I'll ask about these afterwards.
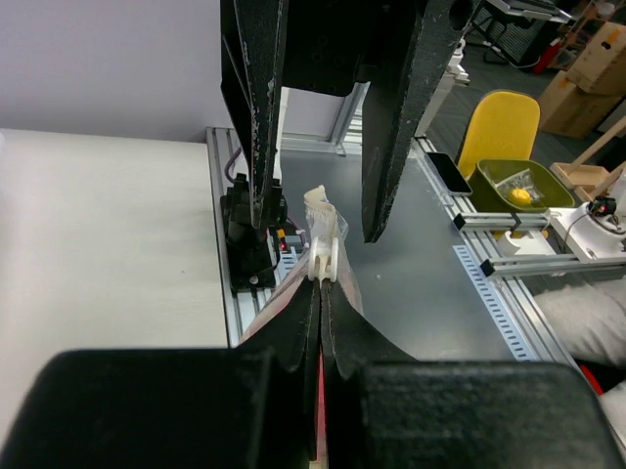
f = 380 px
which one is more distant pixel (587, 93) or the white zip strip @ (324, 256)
Pixel (587, 93).
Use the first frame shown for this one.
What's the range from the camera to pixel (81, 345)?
470 mm.
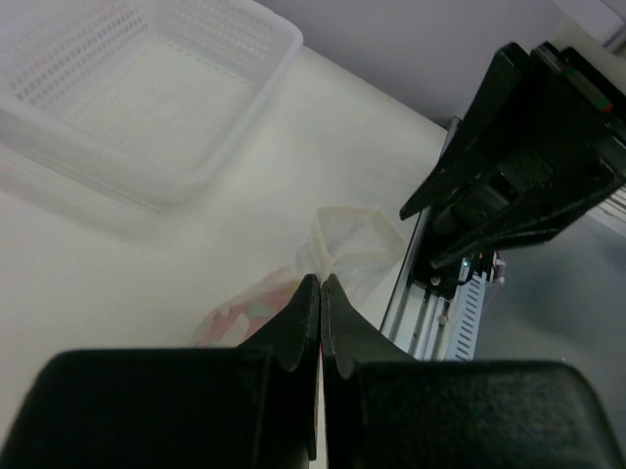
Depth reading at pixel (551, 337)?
564 mm.
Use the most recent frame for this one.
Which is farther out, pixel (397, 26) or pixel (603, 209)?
Pixel (603, 209).
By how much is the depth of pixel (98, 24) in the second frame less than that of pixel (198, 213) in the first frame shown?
156 mm.
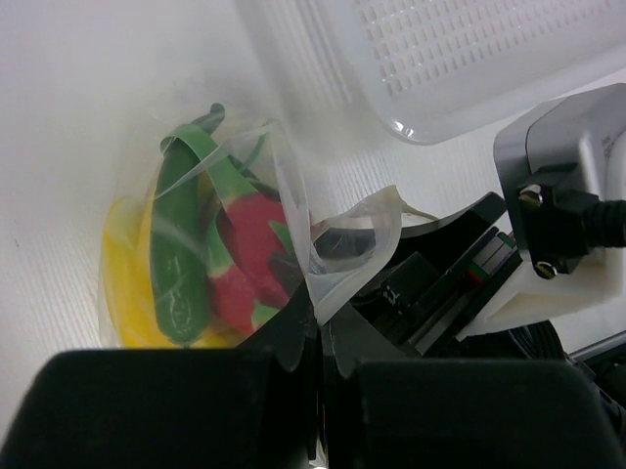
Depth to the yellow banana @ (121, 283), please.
285 mm.
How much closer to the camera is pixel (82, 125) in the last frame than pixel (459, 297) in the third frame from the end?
412 mm.
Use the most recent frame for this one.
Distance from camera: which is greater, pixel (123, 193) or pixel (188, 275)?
Pixel (123, 193).
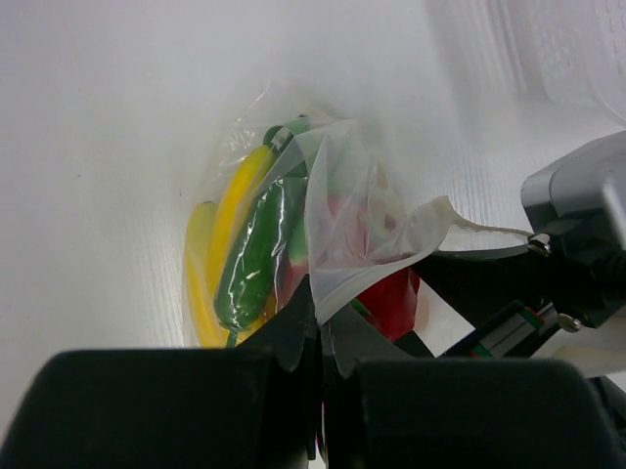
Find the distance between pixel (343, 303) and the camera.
113 mm.
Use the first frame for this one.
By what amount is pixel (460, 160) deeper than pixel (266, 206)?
1445 mm.
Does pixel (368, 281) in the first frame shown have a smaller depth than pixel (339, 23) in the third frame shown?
No.
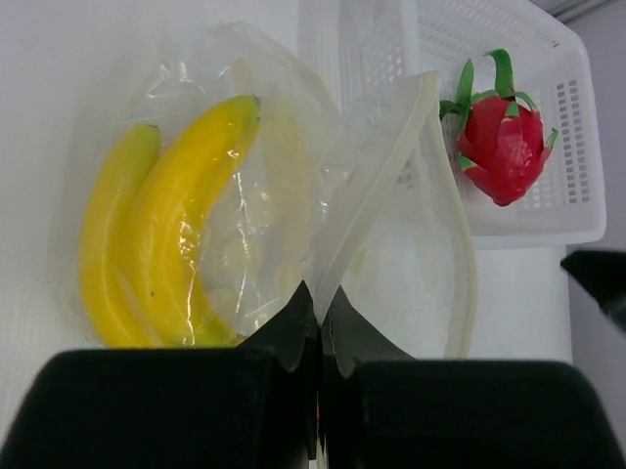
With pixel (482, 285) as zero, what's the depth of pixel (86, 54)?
-228 mm.
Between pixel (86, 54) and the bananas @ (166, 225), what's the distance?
147 mm.
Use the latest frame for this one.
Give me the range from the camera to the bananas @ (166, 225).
222 mm.
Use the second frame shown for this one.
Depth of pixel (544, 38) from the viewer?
610 mm.
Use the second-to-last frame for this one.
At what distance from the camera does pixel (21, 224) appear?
319 mm.
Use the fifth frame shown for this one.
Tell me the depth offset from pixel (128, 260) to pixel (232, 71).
102 mm.
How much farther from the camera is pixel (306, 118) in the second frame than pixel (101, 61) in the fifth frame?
359 mm.
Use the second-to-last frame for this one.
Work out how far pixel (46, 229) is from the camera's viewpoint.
319 mm.
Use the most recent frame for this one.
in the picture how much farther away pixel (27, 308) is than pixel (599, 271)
36 mm.
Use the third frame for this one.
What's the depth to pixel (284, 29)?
313 mm.
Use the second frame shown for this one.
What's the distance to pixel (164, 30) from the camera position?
604 mm.
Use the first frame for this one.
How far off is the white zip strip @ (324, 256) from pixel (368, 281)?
532 mm.
